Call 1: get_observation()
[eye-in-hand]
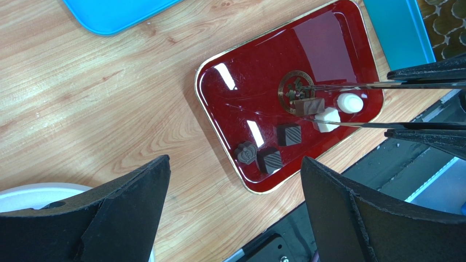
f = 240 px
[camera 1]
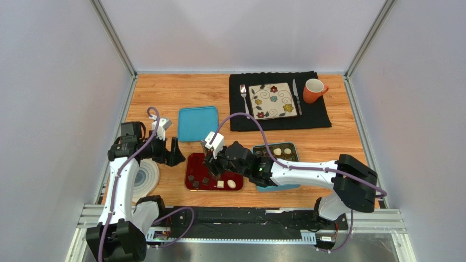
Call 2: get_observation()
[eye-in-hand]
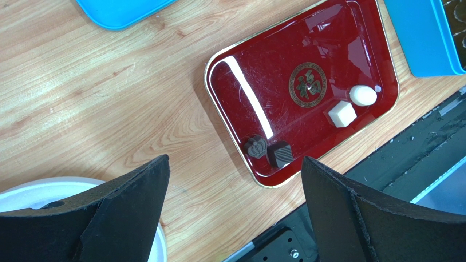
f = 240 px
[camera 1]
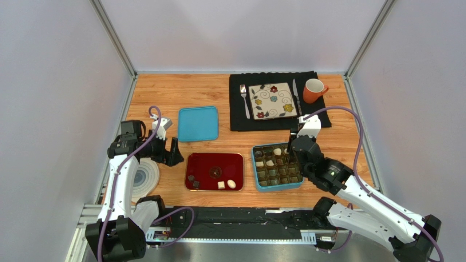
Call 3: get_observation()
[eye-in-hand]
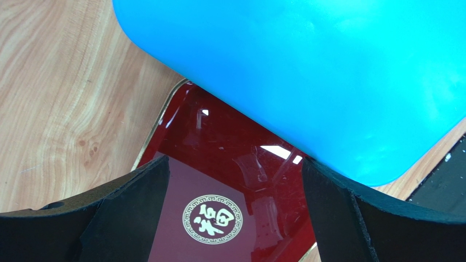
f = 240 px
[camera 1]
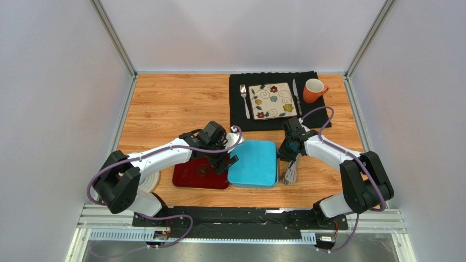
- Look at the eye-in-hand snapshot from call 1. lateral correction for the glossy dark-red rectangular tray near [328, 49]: right
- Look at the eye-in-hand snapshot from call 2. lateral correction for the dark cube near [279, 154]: right
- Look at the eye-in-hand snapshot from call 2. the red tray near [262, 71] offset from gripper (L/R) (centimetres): 3.0 to the right
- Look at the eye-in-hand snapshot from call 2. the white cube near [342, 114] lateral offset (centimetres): 13.4 to the right
